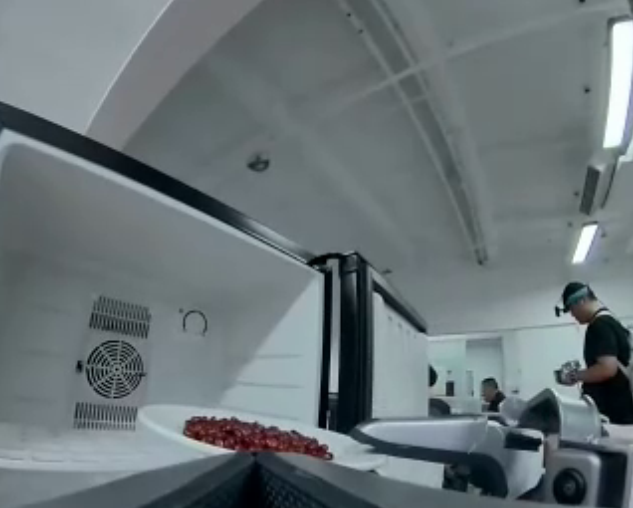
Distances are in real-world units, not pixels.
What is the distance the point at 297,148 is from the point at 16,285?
3.095 meters

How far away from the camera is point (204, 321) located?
0.457m

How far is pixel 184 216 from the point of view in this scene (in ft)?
0.850

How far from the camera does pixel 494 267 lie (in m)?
5.523

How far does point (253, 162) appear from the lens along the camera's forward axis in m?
2.636

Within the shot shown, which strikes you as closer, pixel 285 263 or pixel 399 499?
pixel 399 499

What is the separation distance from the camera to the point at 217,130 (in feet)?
9.168

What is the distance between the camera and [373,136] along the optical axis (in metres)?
3.077

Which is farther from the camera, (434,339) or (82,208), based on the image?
(434,339)

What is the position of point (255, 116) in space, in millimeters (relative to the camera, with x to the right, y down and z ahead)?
(-524, -1307, 2741)

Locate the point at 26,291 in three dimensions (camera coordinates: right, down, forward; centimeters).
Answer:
(-34.7, 3.2, 25.7)

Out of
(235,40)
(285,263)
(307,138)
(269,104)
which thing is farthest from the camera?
(307,138)

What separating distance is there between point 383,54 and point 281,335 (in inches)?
100.58

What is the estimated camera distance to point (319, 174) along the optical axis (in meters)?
3.491

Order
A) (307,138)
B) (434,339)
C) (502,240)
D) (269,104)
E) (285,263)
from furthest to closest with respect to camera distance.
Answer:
(434,339) > (502,240) > (307,138) > (269,104) > (285,263)

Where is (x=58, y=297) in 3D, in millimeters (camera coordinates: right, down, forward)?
(-321, 44, 288)

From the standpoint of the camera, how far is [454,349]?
5.488 m

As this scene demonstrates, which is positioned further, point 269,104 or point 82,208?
point 269,104

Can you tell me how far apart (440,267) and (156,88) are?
18.666ft

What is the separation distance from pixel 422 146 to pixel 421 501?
3531 mm

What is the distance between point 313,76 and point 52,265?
2658mm

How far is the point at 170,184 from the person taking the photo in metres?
0.250

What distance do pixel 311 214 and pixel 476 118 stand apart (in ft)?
7.258
